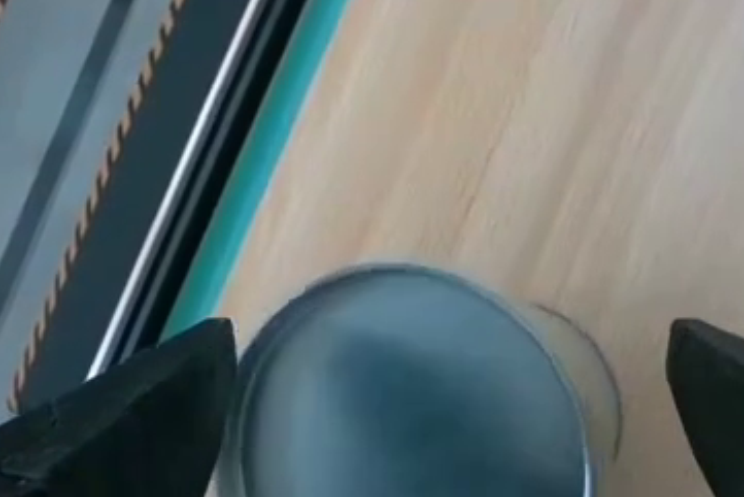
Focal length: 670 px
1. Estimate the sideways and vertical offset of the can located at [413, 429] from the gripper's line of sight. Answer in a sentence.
It needs 0.3 inches to the left and 0.6 inches down.
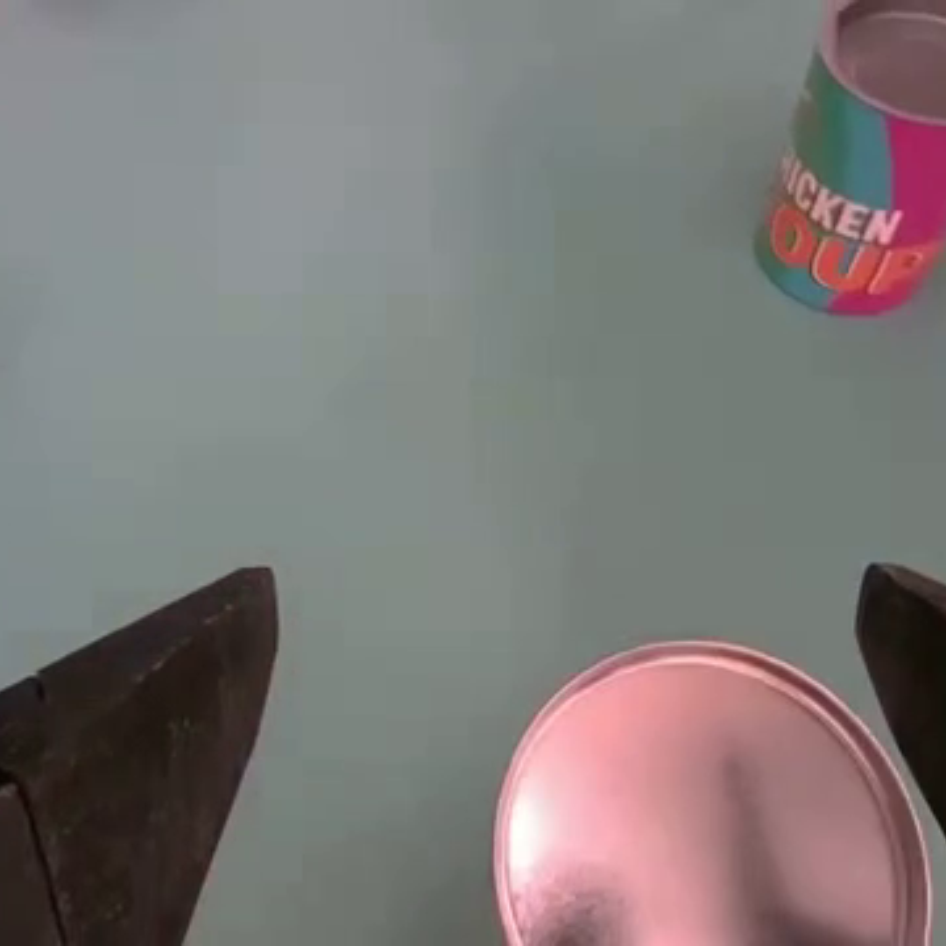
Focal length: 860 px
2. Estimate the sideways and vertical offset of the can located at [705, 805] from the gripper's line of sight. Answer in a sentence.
It needs 0.9 inches to the right and 1.9 inches down.
